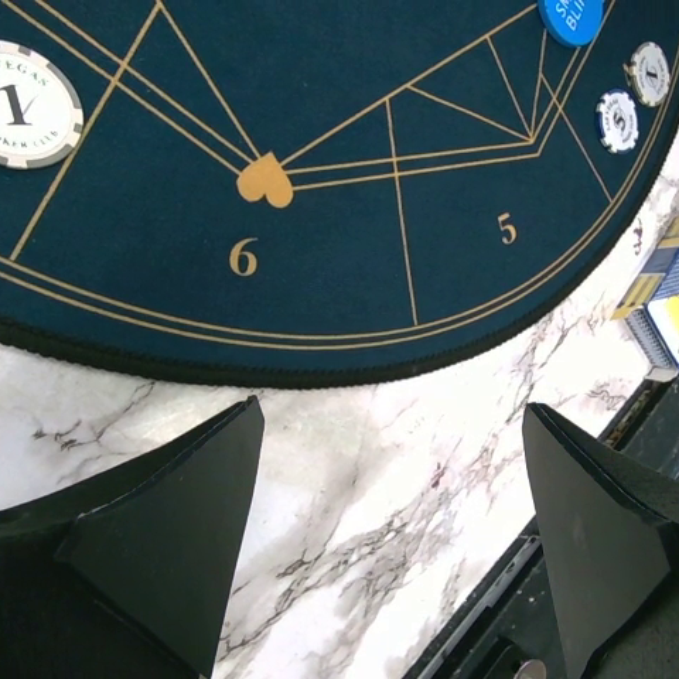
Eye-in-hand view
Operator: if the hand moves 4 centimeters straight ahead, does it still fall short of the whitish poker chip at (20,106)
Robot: Yes
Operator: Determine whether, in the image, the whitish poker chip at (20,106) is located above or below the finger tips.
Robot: Above
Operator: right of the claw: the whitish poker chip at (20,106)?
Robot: No
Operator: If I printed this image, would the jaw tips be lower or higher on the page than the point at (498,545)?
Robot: Higher
